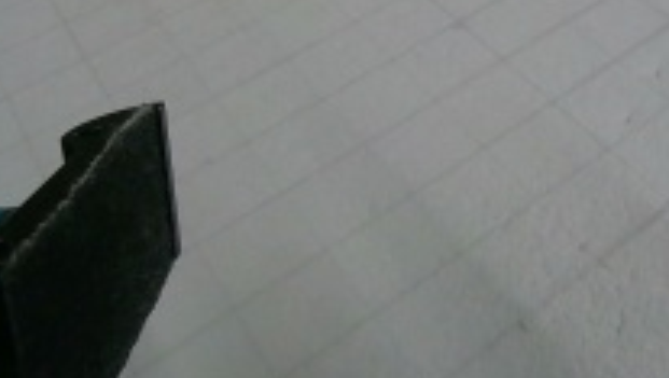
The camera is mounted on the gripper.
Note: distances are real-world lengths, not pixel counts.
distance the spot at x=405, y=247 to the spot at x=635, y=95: 7cm
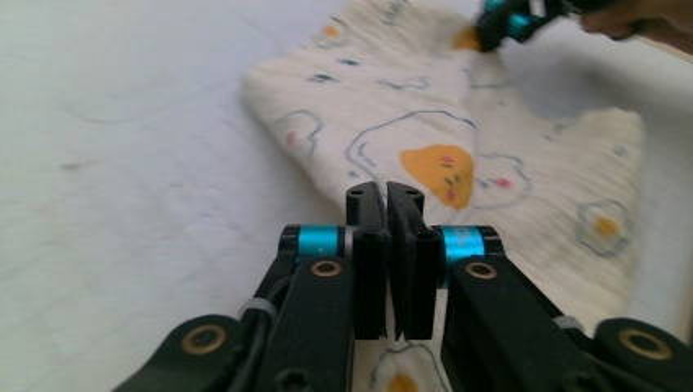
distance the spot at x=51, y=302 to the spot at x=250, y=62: 18cm
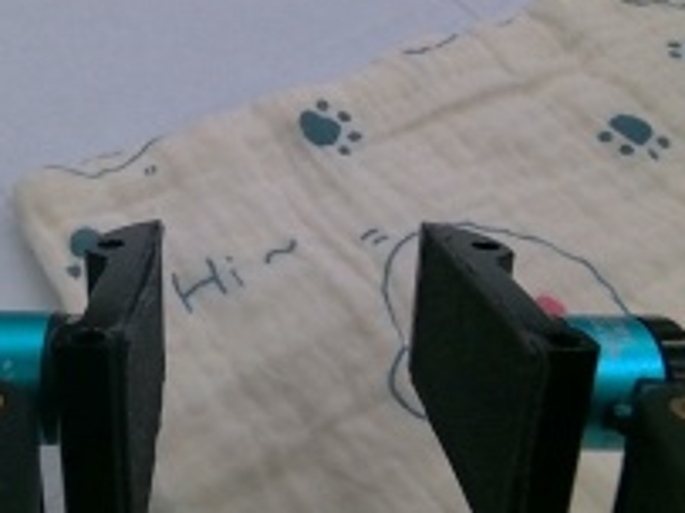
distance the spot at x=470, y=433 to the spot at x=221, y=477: 6cm
